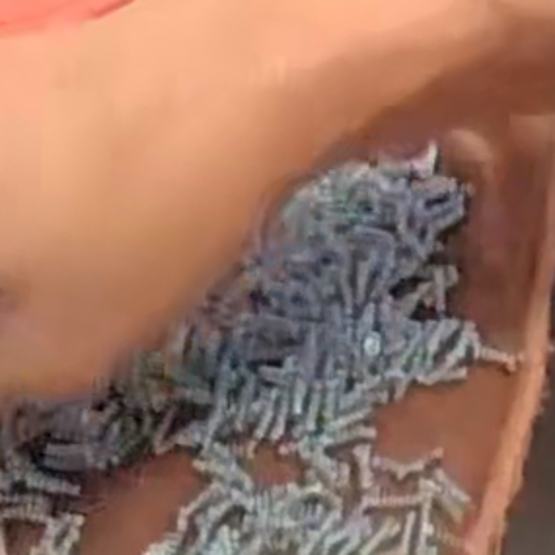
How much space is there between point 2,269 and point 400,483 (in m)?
0.10

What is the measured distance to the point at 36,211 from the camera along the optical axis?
0.784ft

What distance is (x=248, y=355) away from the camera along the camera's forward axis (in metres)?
0.31

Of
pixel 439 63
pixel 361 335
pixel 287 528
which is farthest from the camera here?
pixel 361 335

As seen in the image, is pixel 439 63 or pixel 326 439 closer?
pixel 439 63

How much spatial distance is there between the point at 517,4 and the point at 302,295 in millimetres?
98

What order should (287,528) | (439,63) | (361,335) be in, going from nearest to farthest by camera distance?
1. (439,63)
2. (287,528)
3. (361,335)

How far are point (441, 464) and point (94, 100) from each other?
0.11 m

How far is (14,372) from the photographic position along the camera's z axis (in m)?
0.25

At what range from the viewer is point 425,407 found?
29.5 cm

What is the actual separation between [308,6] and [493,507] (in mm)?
110

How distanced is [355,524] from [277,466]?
23mm

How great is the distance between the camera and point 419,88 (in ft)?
0.80

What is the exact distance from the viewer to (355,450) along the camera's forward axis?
28.8 cm

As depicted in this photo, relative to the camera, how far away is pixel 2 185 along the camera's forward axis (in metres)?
0.24

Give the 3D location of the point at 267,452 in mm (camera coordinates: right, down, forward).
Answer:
(-2, 39, 291)

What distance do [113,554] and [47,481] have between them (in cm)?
2.5

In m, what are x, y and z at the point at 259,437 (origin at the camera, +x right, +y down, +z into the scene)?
(-0.004, 0.036, 0.294)

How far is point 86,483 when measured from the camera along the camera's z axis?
29.2 centimetres

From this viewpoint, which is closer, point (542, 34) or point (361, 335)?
point (542, 34)

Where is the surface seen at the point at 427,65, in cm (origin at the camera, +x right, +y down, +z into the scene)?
(2.7, -3.9, 24.1)

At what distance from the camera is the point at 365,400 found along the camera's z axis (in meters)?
0.30
